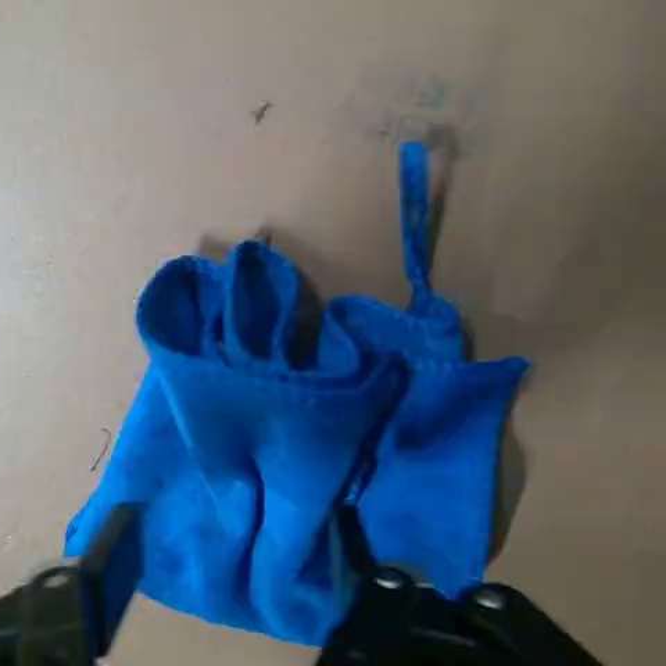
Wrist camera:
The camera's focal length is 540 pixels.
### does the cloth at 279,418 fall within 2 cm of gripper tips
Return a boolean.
False

